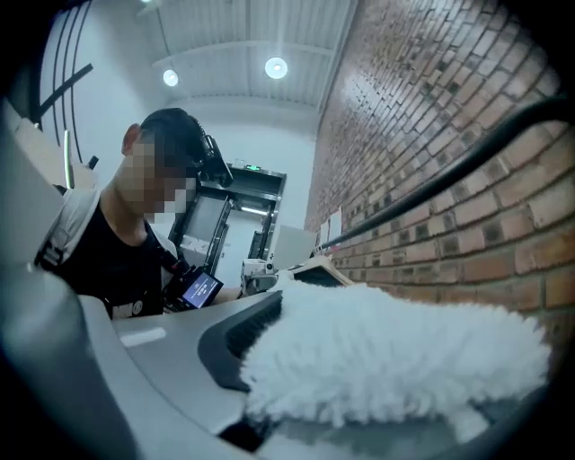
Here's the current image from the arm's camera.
Q: From the camera, how far is the spot at pixel (320,216)? A rough figure will do.
A: 60 in.
Q: From the camera, how far is the spot at pixel (393,184)? A rough figure will do.
A: 18 in.
Q: From the camera, how far is the spot at pixel (364,190)? A rough figure will do.
A: 27 in.
